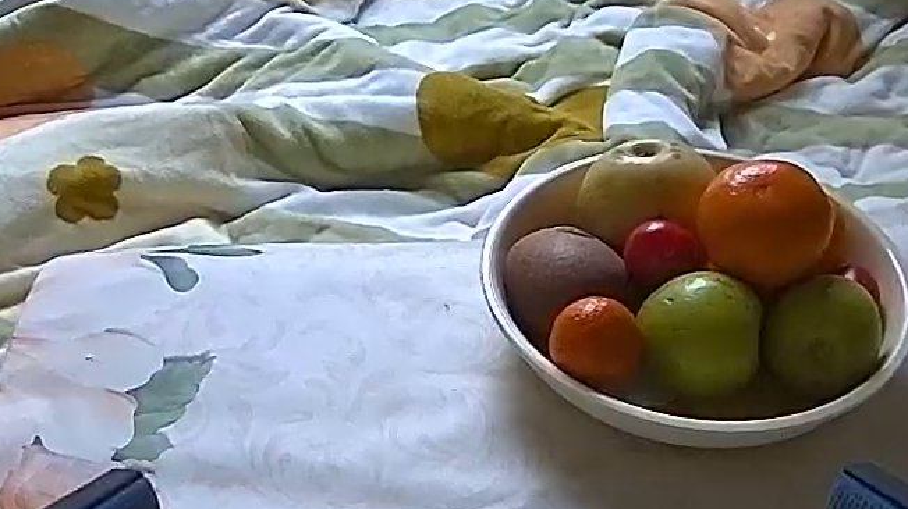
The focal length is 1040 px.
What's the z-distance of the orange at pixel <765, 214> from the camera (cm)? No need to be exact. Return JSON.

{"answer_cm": 42}

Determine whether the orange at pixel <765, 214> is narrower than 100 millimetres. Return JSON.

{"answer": true}

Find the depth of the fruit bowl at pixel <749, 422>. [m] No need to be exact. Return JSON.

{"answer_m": 0.38}

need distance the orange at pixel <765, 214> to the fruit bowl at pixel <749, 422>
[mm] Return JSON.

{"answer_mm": 89}

